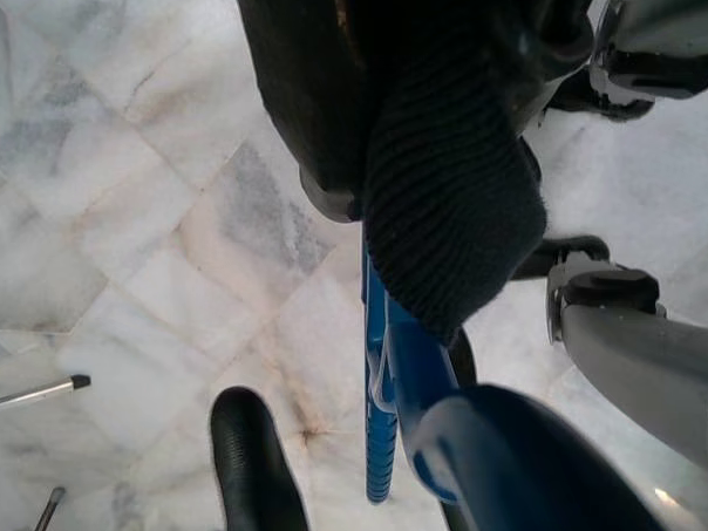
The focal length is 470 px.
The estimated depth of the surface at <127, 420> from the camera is 96 centimeters.
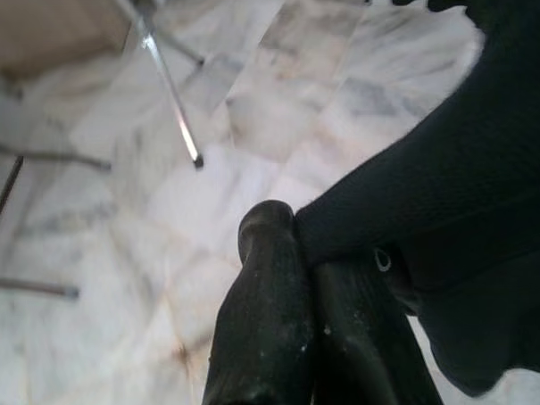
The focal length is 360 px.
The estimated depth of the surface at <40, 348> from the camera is 83 centimeters.
